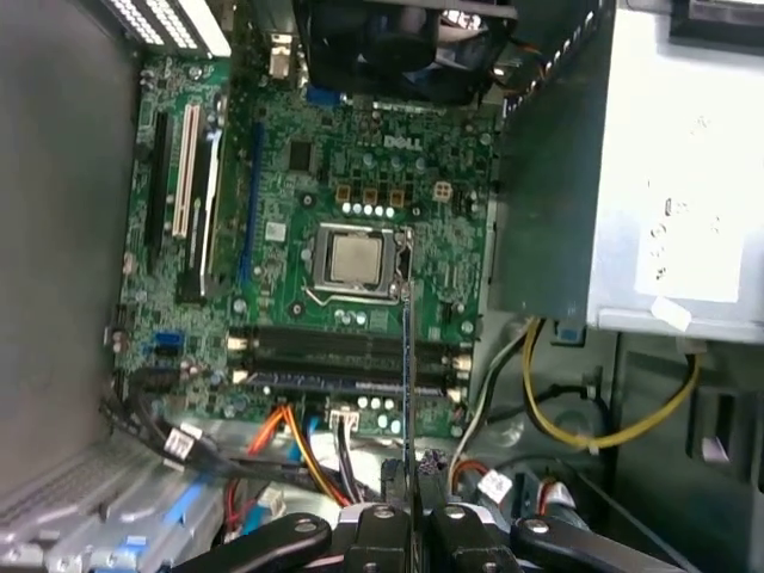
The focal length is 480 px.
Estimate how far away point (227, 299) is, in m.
0.322
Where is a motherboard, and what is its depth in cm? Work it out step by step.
Location: (290, 202)
Edges: (131, 199), (485, 243)
Size in pixels = √((485 − 131)² + (243 − 199)²) = 357 px
True size ≈ 24.4 cm
Distance = focal length × true size ÷ size in pixels = 480 × 24.4 ÷ 357 = 32.8 cm
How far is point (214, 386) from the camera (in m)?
0.321
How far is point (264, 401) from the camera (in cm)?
32.2
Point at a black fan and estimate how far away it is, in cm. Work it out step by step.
Location: (386, 50)
Edges: (306, 52), (499, 52)
Size in pixels = 499 − 306 = 193 px
True size ≈ 9.5 cm
Distance = focal length × true size ÷ size in pixels = 480 × 9.5 ÷ 193 = 23.6 cm
